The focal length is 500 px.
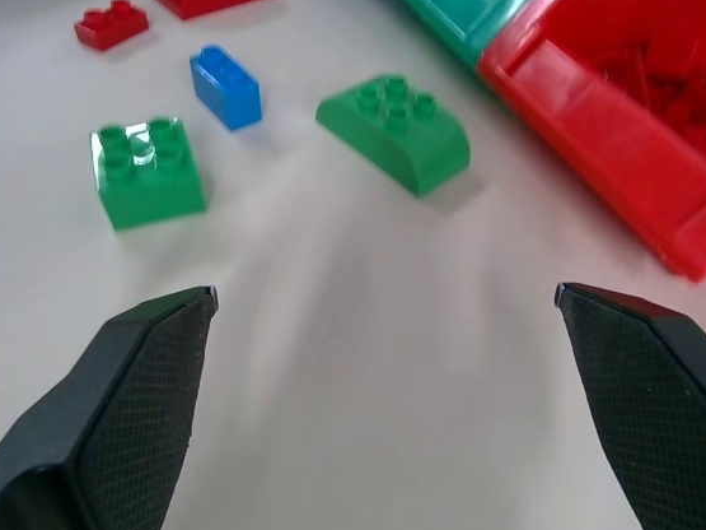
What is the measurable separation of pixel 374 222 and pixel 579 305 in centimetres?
11.4

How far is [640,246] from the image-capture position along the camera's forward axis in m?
0.201

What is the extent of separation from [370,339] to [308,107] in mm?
132

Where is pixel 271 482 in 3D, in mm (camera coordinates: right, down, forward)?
(-22, 58, 135)

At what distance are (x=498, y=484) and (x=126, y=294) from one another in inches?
5.17

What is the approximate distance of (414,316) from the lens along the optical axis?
17.4cm

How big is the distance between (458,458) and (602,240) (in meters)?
0.114

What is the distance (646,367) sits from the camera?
73 millimetres

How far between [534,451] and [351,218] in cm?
10.7

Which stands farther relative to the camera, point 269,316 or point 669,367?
point 269,316

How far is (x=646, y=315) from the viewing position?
0.252 ft

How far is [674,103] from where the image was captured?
0.224 metres

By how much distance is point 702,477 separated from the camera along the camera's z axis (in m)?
0.062

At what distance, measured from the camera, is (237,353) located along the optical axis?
161 millimetres

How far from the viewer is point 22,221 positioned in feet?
0.609

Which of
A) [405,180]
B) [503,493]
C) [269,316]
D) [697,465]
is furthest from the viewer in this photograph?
[405,180]

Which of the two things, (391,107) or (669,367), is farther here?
(391,107)

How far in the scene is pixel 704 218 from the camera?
0.549 feet

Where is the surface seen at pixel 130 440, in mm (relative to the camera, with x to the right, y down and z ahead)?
(-29, 23, 66)

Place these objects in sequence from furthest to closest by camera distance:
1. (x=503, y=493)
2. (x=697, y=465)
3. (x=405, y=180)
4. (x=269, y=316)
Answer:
(x=405, y=180)
(x=269, y=316)
(x=503, y=493)
(x=697, y=465)

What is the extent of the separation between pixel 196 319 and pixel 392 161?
0.138 meters

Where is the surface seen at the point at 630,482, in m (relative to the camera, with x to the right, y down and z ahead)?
(0.043, 0.034, 0.076)

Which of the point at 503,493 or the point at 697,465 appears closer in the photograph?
the point at 697,465
